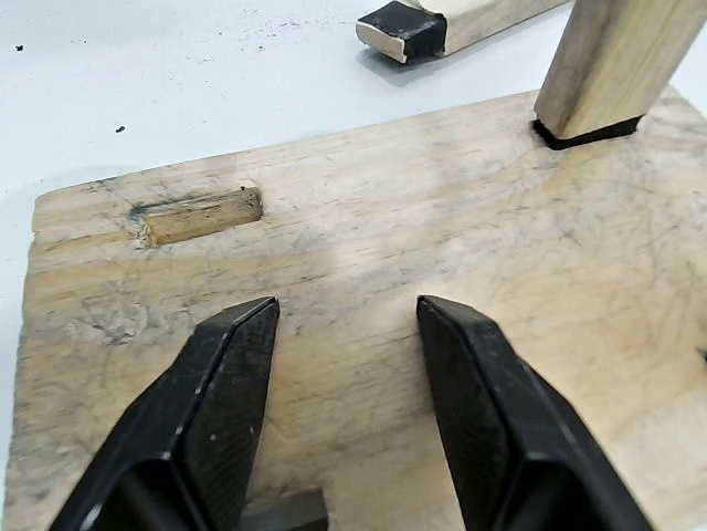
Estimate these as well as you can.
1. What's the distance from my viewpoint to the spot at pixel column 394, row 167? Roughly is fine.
13 centimetres
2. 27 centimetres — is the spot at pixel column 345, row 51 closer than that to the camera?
Yes
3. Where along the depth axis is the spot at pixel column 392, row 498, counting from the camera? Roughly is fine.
8 centimetres
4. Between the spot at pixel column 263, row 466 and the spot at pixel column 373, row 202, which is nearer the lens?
The spot at pixel column 263, row 466
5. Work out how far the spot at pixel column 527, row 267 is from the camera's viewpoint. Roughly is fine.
11 centimetres
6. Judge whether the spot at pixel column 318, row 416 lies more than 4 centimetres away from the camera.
Yes
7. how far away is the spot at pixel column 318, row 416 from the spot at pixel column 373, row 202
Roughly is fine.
7 centimetres
